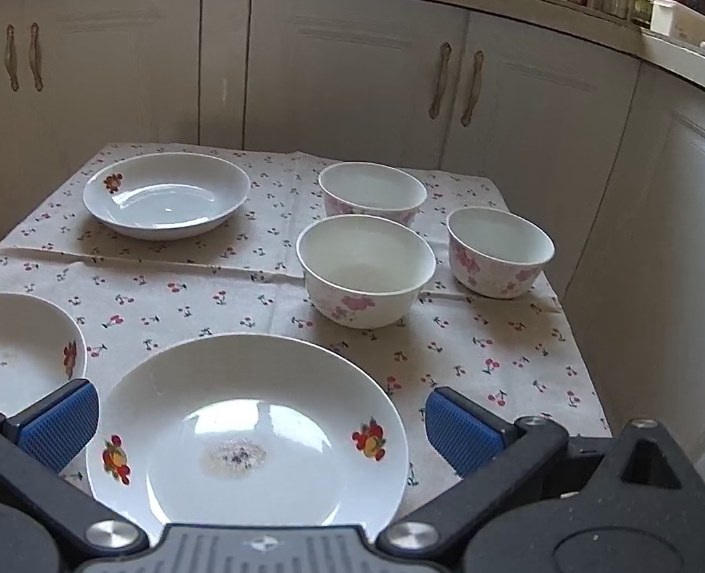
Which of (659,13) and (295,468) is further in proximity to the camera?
(659,13)

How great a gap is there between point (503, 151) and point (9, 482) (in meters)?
0.976

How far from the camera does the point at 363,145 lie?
3.022ft

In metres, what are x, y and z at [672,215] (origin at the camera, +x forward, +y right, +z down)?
(0.752, 0.563, -0.114)

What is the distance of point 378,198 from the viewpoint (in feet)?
1.807

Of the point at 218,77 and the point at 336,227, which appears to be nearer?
the point at 336,227

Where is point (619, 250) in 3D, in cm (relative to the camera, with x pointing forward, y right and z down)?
(92.2, 54.1, -6.5)

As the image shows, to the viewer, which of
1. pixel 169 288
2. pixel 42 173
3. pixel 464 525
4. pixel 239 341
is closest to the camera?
pixel 464 525

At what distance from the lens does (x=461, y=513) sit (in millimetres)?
66

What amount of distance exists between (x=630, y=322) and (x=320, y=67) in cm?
73.4

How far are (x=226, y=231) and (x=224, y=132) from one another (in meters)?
0.469

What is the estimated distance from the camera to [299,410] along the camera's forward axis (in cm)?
32.1

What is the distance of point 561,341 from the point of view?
42.8 centimetres

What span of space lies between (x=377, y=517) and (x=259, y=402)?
0.116 metres

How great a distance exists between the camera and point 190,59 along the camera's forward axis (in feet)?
2.649

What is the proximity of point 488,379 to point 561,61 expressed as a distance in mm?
711

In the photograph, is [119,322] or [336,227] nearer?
[119,322]

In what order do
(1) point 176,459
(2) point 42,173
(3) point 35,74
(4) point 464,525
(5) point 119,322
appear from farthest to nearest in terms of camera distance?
1. (2) point 42,173
2. (3) point 35,74
3. (5) point 119,322
4. (1) point 176,459
5. (4) point 464,525

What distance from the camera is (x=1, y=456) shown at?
2.54 inches

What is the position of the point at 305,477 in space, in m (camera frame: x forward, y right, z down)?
(0.282, -0.025, 0.111)

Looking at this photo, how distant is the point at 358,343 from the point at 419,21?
0.643 meters

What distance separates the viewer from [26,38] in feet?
2.443

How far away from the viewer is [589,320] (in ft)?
3.330
